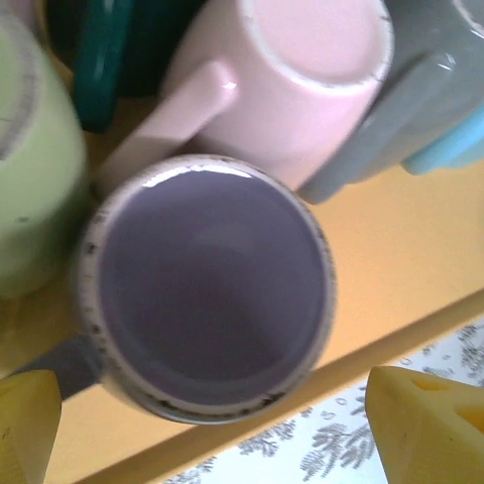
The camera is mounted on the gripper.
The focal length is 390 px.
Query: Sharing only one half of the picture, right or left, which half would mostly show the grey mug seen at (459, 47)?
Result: right
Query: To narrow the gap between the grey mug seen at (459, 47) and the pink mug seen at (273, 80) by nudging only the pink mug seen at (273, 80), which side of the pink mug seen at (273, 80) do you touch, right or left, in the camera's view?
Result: left
